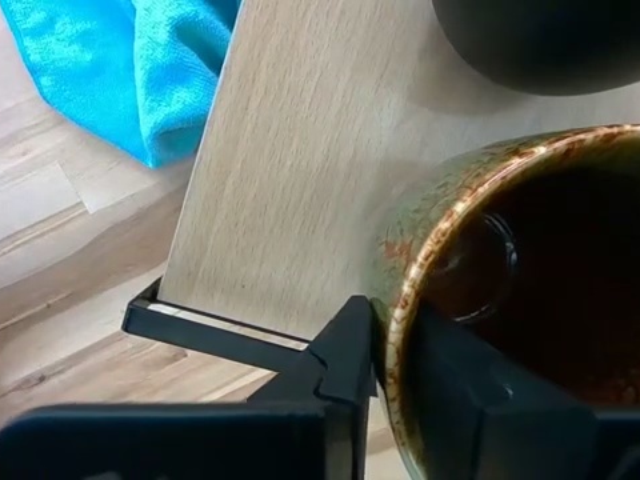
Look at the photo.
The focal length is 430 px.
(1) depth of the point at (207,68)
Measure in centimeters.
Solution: It's 26.2 centimeters away.
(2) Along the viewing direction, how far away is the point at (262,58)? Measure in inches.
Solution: That's 7.4 inches.
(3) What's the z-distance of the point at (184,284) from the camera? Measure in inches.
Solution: Estimated at 7.9 inches.
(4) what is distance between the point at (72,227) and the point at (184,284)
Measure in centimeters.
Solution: 18.6 centimeters or so.
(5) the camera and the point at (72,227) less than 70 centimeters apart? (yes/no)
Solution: Yes.
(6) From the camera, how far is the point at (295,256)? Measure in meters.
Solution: Depth: 0.203 meters.
